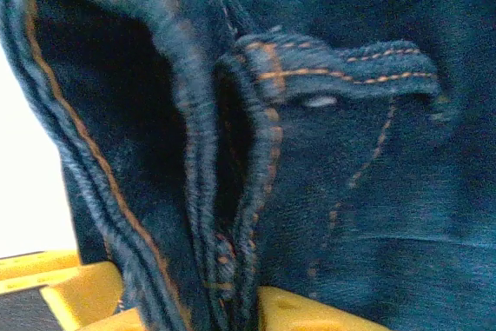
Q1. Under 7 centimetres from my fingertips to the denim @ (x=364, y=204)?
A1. Yes

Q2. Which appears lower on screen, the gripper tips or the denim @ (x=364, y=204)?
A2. The gripper tips

